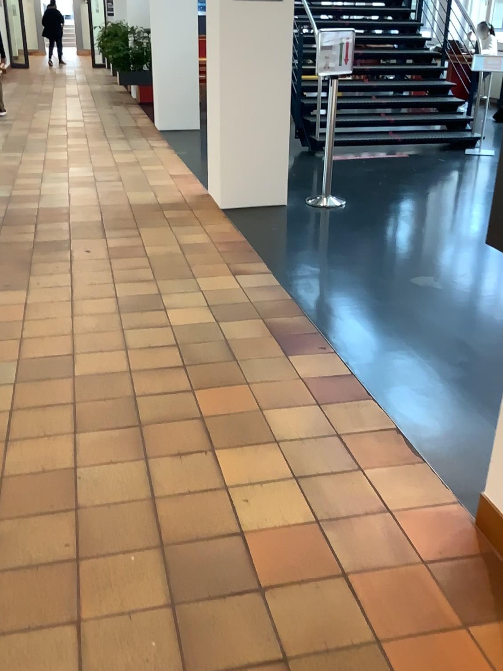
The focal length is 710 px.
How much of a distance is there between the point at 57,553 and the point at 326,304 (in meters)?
2.31

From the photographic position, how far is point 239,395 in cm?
305

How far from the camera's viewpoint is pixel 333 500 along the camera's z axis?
2.39 metres

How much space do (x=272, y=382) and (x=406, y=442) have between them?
69cm

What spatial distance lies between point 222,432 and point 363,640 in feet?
3.63

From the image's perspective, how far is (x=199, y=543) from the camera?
7.15 feet

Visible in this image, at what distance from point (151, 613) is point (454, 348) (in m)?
2.17

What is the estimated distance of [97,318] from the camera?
12.5 feet

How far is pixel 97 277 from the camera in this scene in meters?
4.39

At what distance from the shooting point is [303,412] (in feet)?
9.61

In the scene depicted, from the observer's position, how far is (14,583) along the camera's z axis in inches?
79.4

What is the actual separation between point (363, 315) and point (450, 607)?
214 cm

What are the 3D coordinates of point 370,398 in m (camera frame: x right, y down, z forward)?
(0.51, 0.27, 3.06)

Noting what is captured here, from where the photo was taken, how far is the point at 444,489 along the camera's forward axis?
8.09 feet

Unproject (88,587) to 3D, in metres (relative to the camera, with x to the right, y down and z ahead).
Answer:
(-0.46, 0.71, 2.00)

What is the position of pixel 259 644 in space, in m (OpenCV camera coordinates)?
(0.02, 0.79, 1.82)

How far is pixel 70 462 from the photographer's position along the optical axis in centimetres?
258
